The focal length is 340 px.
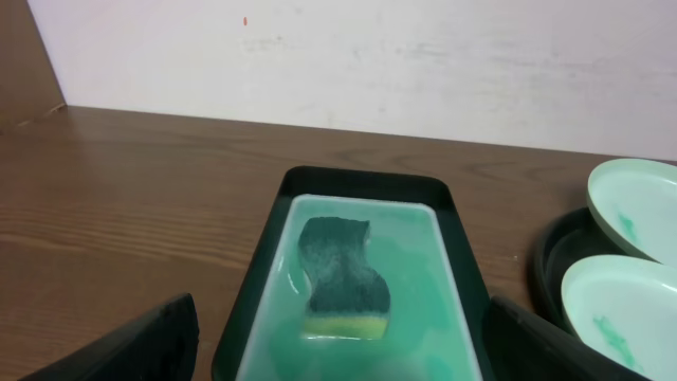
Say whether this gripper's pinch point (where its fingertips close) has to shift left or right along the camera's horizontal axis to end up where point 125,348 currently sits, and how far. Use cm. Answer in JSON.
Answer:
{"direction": "left", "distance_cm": 4.0}

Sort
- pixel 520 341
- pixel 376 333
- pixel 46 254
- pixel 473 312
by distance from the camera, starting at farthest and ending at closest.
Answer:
pixel 46 254 > pixel 473 312 > pixel 376 333 > pixel 520 341

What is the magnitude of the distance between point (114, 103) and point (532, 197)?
708 mm

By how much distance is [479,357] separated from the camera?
258 mm

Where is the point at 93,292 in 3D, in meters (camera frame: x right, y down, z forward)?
(-0.208, 0.085, 0.286)

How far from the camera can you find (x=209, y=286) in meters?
0.300

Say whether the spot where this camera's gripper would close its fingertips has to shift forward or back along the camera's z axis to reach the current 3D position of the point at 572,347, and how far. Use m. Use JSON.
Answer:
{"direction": "back", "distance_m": 0.031}

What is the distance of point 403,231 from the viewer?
1.240 feet

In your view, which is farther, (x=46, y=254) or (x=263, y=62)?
(x=263, y=62)

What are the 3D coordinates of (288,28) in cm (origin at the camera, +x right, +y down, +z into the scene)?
(-8.1, -25.0, 52.4)

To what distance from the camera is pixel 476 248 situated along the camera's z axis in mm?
368

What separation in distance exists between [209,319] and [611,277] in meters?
0.367

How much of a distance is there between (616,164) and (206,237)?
0.504 metres

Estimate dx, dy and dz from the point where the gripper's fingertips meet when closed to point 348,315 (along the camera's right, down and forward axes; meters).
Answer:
(0.007, 0.068, 0.184)

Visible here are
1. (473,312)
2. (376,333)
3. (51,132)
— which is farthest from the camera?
(51,132)

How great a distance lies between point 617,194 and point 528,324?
1.484 feet

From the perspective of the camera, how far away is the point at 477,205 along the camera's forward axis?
43.8 centimetres

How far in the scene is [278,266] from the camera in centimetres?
32.1

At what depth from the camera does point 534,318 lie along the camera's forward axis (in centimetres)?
7.6

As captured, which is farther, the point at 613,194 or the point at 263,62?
the point at 263,62

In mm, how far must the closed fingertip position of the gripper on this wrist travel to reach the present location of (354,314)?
197

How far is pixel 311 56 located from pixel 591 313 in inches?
19.04

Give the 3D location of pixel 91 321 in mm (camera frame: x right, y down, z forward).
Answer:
(-194, 101, 263)

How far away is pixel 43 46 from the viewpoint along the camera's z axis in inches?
22.57

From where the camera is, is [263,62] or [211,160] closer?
[211,160]

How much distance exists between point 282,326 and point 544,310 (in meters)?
0.224

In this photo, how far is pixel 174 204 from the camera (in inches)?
15.56
